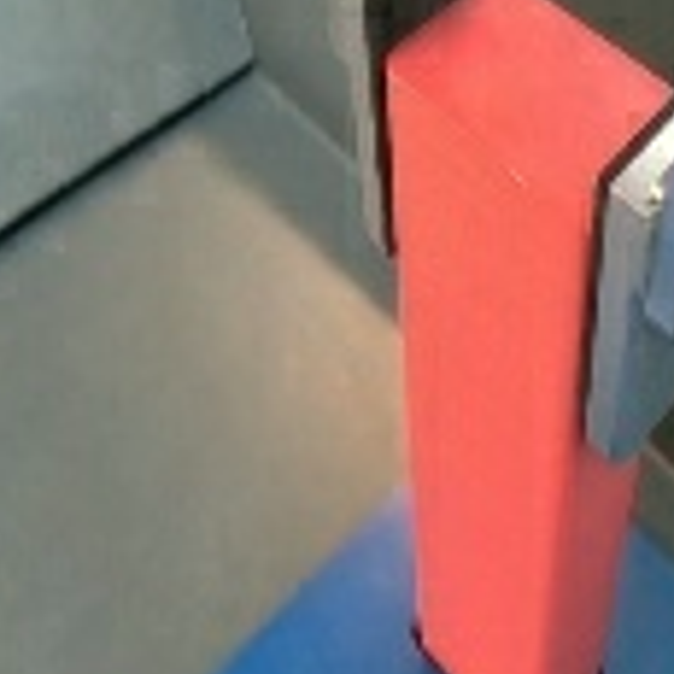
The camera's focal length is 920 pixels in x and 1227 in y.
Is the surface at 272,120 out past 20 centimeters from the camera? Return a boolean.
True
